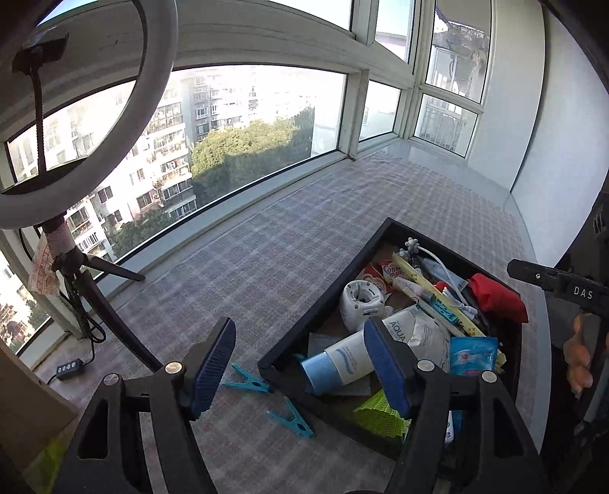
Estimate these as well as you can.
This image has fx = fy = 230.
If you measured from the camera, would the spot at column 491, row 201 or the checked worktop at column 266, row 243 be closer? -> the checked worktop at column 266, row 243
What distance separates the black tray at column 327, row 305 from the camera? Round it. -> 11 inches
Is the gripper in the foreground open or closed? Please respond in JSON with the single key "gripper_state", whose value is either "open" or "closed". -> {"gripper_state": "open"}
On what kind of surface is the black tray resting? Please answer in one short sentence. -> The black tray is resting on a surface covered with a checked cloth beside the windows.
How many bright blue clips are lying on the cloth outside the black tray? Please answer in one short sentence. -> There are two bright blue clips lying on the cloth.
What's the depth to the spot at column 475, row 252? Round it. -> 18 inches
